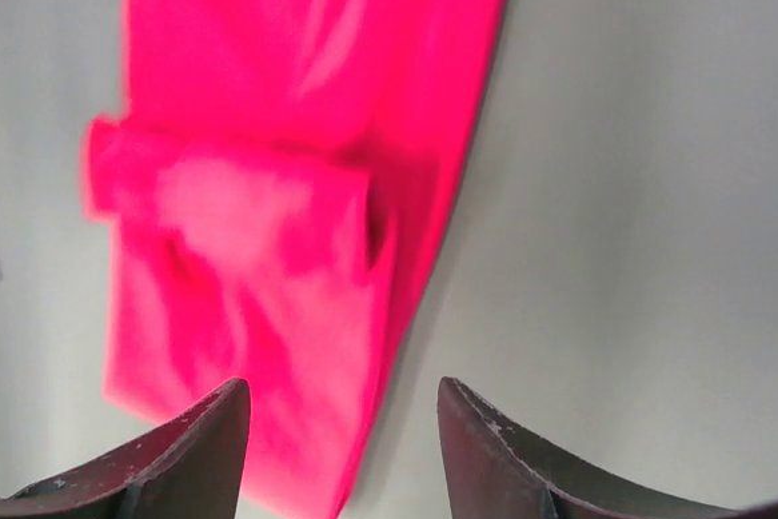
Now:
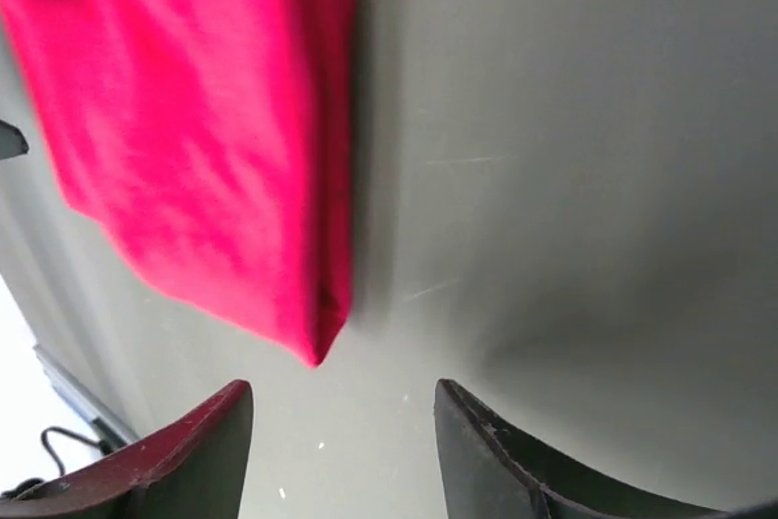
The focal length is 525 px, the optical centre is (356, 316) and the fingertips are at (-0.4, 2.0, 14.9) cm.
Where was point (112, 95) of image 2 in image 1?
[223, 354]
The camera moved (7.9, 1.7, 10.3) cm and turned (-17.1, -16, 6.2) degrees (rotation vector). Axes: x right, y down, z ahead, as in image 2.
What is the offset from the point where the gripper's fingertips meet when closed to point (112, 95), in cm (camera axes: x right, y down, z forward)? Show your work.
Same point in image 1: (223, 354)
Lens distortion: small
With the camera's turn undone = (223, 354) rotated by (17.1, 16, -6.2) degrees = (368, 202)
Shift in x = 368 - 112 = 256 px
Pixels from centre = 368 - 356 = 12 px
Depth = (focal length × move right - pixels from centre × move ahead) / shift = (525 × 7.9 - 12 × 10.3) / 256 = (4147.5 - 123.6) / 256 = 4023.9 / 256 = 15.7 cm
Right of the camera = (x - centre x) × depth / focal length = (112 - 356) × 15.7 / 525 = -7.3 cm
Down from the camera = (y - centre y) × depth / focal length = (95 - 316) × 15.7 / 525 = -6.6 cm
From the fingertips = (right, down, depth) - fingertips = (-7.3, -6.6, 15.7) - (-0.4, 2.0, 14.9) = (-6.9, -8.6, 0.8) cm
Between the fingers? no
